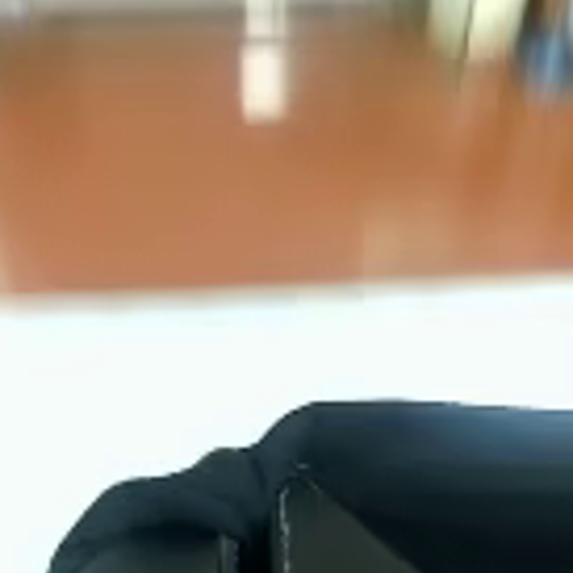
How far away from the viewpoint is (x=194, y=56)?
1.245 m

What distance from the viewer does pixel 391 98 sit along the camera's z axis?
1.209 metres

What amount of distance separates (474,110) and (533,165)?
112mm

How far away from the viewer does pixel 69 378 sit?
876mm

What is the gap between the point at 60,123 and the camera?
1137mm

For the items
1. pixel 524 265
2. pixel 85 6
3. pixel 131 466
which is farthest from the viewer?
pixel 85 6

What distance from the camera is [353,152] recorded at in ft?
3.708

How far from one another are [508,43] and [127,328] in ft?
2.206

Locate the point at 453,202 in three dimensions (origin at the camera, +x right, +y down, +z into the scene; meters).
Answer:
(0.178, -0.089, 1.081)

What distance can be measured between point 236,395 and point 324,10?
65.6cm

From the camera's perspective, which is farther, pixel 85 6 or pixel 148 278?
pixel 85 6

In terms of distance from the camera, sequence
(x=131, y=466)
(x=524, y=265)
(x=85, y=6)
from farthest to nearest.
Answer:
(x=85, y=6) → (x=524, y=265) → (x=131, y=466)

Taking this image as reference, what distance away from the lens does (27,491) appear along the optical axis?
2.586 ft

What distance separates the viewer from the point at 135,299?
3.121ft

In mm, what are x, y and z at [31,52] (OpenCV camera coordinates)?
(-310, -285, 1233)

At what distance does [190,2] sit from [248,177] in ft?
1.195

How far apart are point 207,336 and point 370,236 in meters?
0.217

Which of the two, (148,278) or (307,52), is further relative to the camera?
(307,52)

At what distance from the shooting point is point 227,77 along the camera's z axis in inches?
48.06

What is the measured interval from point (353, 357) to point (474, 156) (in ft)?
1.118

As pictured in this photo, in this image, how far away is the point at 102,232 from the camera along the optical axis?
1015 millimetres

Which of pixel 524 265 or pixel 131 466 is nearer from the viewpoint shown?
pixel 131 466

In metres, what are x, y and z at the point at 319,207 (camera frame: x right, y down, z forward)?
(0.035, -0.083, 1.063)
